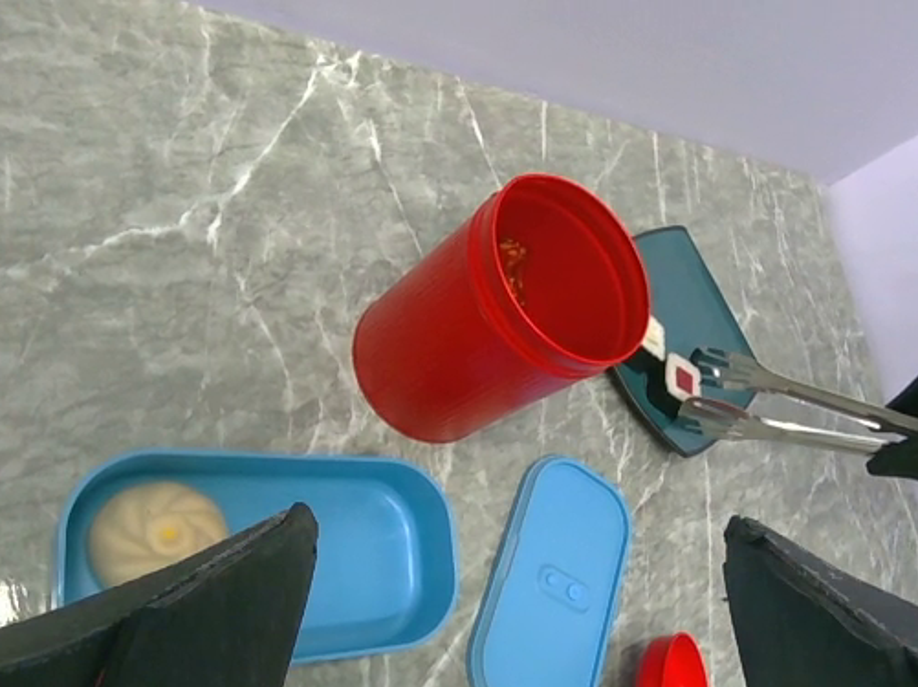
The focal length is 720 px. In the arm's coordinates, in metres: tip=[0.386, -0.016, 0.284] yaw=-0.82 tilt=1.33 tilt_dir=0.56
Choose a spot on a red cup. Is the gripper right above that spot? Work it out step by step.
Red cup: pixel (460, 347)
Spot straight below the gripper: (199, 642)
Error right in the picture ≈ 0.076 m
Error up in the picture ≈ 0.145 m
Picture right, in the arm's axes = (cos(yaw), sin(yaw)) = (cos(-0.82), sin(-0.82)) = (0.682, -0.731)
Picture up, in the arm's axes = (-sin(yaw), cos(yaw)) = (0.731, 0.682)
Move = error right · picture right + error up · picture up = 0.076 · (0.682, -0.731) + 0.145 · (0.731, 0.682) = (0.158, 0.043) m
Target = tip + move = (0.386, -0.016) + (0.158, 0.043) = (0.544, 0.027) m
Distance to move = √(0.158² + 0.043²) = 0.164 m
Lined up (within 0.02 m)? 0.164 ≥ 0.02, so no
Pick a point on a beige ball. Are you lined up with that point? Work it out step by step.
Beige ball: pixel (151, 526)
Spot straight below the gripper: (199, 642)
Error right in the picture ≈ -0.037 m
Error up in the picture ≈ 0.044 m
Picture right, in the arm's axes = (cos(yaw), sin(yaw)) = (cos(-0.82), sin(-0.82)) = (0.682, -0.731)
Picture up, in the arm's axes = (-sin(yaw), cos(yaw)) = (0.731, 0.682)
Move = error right · picture right + error up · picture up = -0.037 · (0.682, -0.731) + 0.044 · (0.731, 0.682) = (0.007, 0.057) m
Target = tip + move = (0.386, -0.016) + (0.007, 0.057) = (0.393, 0.041) m
Distance to move = √(0.007² + 0.057²) = 0.057 m
Lined up (within 0.02 m)? 0.057 ≥ 0.02, so no
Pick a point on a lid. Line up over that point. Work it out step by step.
Lid: pixel (550, 603)
Spot straight below the gripper: (199, 642)
Error right in the picture ≈ 0.214 m
Error up in the picture ≈ 0.044 m
Picture right, in the arm's axes = (cos(yaw), sin(yaw)) = (cos(-0.82), sin(-0.82)) = (0.682, -0.731)
Picture up, in the arm's axes = (-sin(yaw), cos(yaw)) = (0.731, 0.682)
Move = error right · picture right + error up · picture up = 0.214 · (0.682, -0.731) + 0.044 · (0.731, 0.682) = (0.178, -0.126) m
Target = tip + move = (0.386, -0.016) + (0.178, -0.126) = (0.564, -0.142) m
Distance to move = √(0.178² + (-0.126)²) = 0.218 m
Lined up before moving (within 0.02 m)? 0.218 ≥ 0.02, so no
